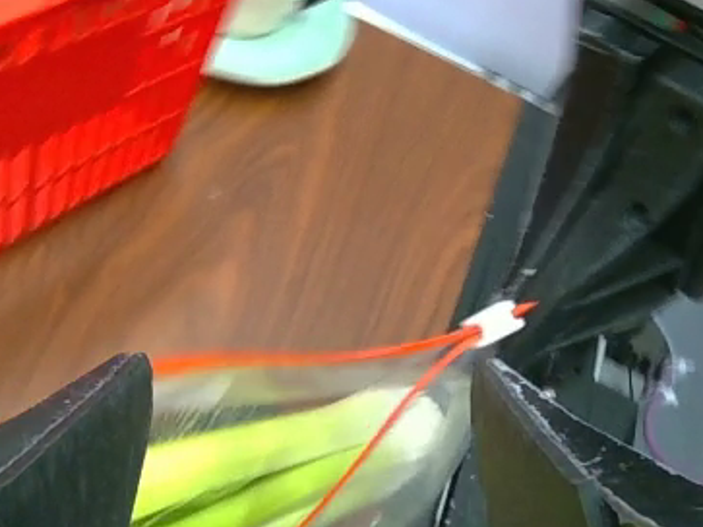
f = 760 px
State how much farther from the camera the point at (144,140) is than the point at (49,76). Answer in centimetres. Return JSON.
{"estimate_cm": 13.9}

State how much farther from the camera the point at (306,78) is than the point at (169,270). Answer in centimetres. Return JSON.
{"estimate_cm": 12.0}

Depth-wise, which is further back, the point at (415,35) or the point at (279,272)? Return JSON.
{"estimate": "point at (415,35)"}

